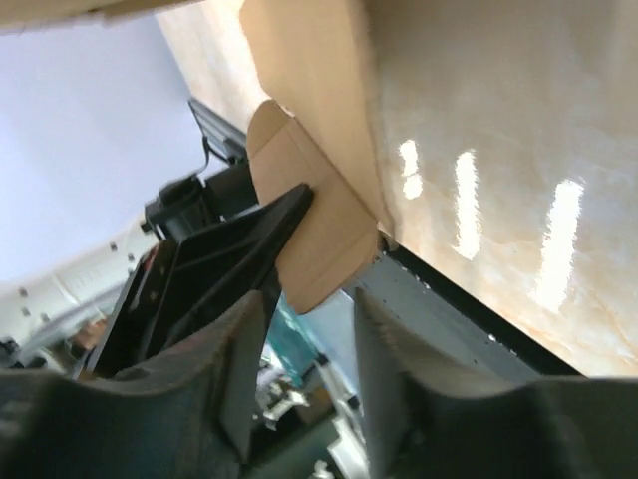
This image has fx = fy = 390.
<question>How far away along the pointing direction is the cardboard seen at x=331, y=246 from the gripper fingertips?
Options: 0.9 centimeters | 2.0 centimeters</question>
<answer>2.0 centimeters</answer>
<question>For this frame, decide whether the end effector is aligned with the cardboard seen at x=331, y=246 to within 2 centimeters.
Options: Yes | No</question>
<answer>Yes</answer>
